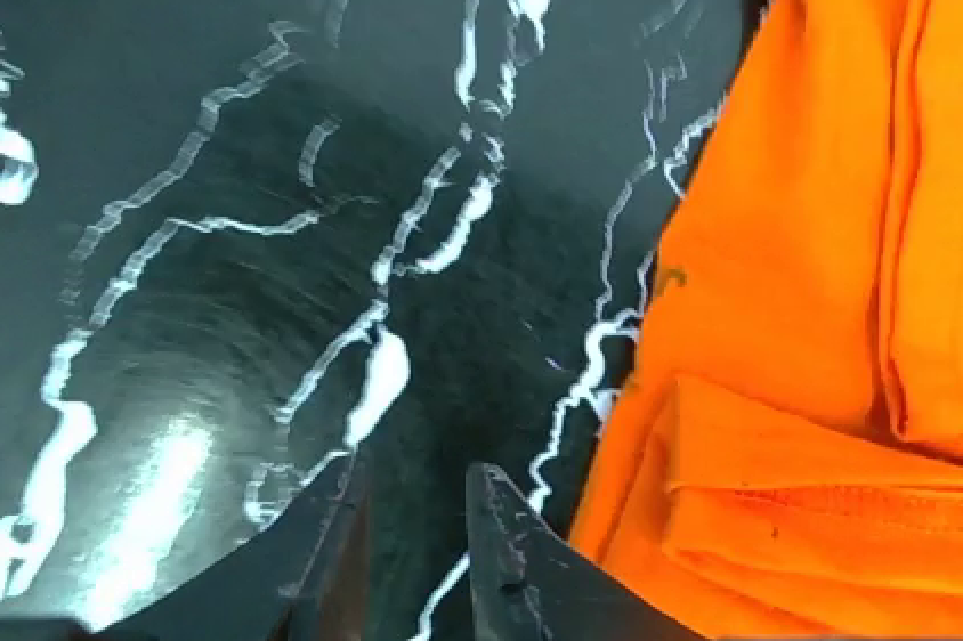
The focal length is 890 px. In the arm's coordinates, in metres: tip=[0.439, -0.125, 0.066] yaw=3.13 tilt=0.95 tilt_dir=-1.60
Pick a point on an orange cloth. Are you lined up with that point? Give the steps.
Orange cloth: at (884, 425)
Going straight down, the gripper lands at: (411, 483)
Offset right in the image ≈ 0.101 m
Offset up in the image ≈ 0.014 m
Image right, in the arm's axes = (cos(yaw), sin(yaw)) = (cos(3.13), sin(3.13)) = (-1.000, 0.012)
Image up, in the arm's axes = (-sin(yaw), cos(yaw)) = (-0.012, -1.000)
Move = offset right · image right + offset up · image up = 0.101 · (-1.000, 0.012) + 0.014 · (-0.012, -1.000) = (-0.101, -0.013) m
Goal = tip + move = (0.439, -0.125) + (-0.101, -0.013) = (0.338, -0.138) m
Length of the move = √((-0.101)² + (-0.013)²) = 0.102 m
Lined up (within 0.02 m)? 0.102 ≥ 0.02, so no
